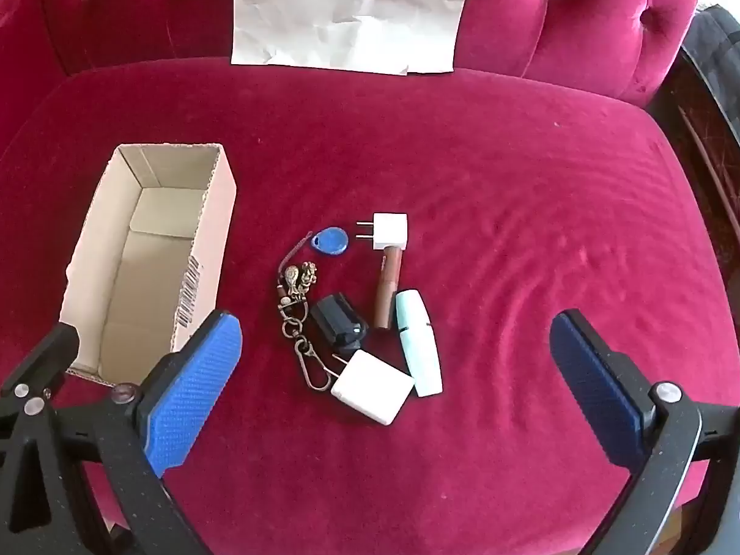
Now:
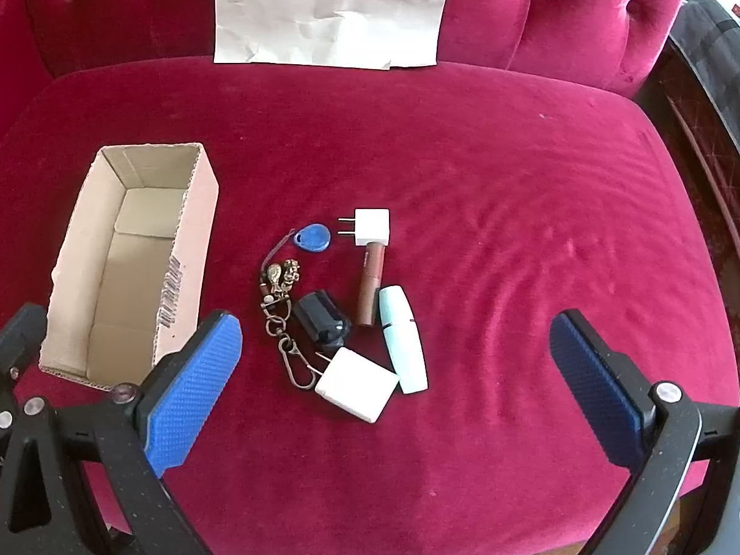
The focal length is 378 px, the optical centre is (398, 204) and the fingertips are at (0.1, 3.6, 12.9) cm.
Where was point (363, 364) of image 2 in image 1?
[379, 366]
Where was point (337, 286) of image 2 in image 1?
[355, 290]
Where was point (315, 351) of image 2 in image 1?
[331, 353]
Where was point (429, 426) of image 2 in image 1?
[442, 430]
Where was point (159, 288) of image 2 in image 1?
[177, 288]
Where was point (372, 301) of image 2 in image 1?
[388, 304]
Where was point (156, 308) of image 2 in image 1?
[173, 308]
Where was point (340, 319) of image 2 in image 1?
[357, 322]
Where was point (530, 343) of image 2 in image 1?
[542, 350]
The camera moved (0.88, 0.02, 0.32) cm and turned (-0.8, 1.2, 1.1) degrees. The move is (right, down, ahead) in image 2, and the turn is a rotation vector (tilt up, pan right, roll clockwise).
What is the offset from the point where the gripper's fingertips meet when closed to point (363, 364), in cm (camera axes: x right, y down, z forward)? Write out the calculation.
Match in image 1: (379, 366)
Lens distortion: too large to triangulate
Estimated depth ≈ 26.2 cm
Right of the camera ≈ -2.6 cm
Down from the camera ≈ 11.9 cm
Offset = (right, down, depth) - fingertips = (-2.6, 11.9, 26.2) - (0.1, 3.6, 12.9) = (-2.7, 8.3, 13.3) cm
Would closing now pinch that exact spot? no
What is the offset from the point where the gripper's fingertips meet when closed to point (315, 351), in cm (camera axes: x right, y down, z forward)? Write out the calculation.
Match in image 1: (331, 353)
Lens distortion: too large to triangulate
Estimated depth ≈ 27.3 cm
Right of the camera ≈ -6.5 cm
Down from the camera ≈ 11.5 cm
Offset = (right, down, depth) - fingertips = (-6.5, 11.5, 27.3) - (0.1, 3.6, 12.9) = (-6.6, 7.9, 14.4) cm
Would closing now pinch that exact spot? no
